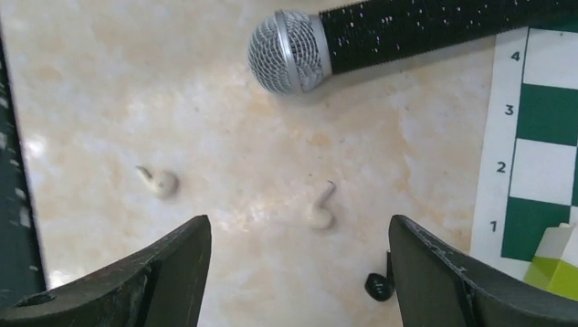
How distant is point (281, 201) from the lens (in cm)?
26.1

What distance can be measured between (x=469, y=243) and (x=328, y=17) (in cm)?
16.1

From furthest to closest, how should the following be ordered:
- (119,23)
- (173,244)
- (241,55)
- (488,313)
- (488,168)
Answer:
(119,23) > (241,55) > (488,168) > (173,244) > (488,313)

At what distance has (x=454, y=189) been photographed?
0.243 metres

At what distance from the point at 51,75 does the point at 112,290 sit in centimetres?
28.3

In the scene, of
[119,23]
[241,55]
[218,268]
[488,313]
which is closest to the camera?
[488,313]

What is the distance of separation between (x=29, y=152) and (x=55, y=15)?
108 mm

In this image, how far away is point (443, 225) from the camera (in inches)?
9.47

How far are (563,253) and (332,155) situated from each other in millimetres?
141

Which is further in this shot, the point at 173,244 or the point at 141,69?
the point at 141,69

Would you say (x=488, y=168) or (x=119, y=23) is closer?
(x=488, y=168)

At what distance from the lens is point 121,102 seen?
293mm

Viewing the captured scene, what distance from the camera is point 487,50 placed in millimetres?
254

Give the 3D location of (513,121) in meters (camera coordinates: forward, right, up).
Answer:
(0.242, 0.142, 0.027)

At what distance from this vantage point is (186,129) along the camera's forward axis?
0.921 feet

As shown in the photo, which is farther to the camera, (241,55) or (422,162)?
(241,55)

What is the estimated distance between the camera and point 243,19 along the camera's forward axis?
11.33 inches

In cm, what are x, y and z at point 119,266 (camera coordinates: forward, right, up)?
(9.9, -4.2, -2.5)

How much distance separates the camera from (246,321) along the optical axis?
0.825 feet

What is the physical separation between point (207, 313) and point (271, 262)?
0.175 feet

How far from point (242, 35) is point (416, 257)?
221mm

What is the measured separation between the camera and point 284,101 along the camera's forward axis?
0.892ft

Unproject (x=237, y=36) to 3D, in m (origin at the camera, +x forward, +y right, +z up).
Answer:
(0.286, -0.036, 0.090)
